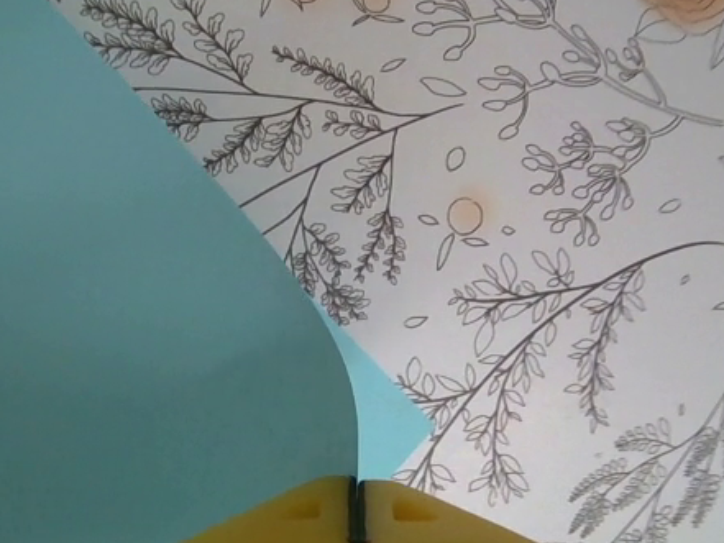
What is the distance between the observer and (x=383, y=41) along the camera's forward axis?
150 millimetres

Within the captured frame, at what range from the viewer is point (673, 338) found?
0.556ft

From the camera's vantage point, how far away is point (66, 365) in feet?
0.38

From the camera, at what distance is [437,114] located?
6.02 inches

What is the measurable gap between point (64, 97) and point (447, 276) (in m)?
0.09

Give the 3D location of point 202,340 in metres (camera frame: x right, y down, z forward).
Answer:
(-0.032, 0.014, 0.127)

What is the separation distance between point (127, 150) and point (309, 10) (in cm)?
5.4

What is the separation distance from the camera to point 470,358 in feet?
0.50

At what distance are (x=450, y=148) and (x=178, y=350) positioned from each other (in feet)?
0.26

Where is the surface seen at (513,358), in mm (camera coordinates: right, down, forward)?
(37, 21, 156)

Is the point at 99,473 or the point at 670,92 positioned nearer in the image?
the point at 99,473

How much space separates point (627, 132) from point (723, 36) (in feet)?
0.14

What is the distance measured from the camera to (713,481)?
0.17 m

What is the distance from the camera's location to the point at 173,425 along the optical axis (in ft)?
0.41

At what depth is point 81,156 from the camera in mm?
119

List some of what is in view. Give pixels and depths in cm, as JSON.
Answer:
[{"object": "sheet", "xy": [28, 378], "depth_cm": 11.3}]

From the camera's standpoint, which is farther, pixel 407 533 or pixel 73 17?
pixel 73 17

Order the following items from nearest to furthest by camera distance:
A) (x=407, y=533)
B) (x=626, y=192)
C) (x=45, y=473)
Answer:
(x=407, y=533) → (x=45, y=473) → (x=626, y=192)
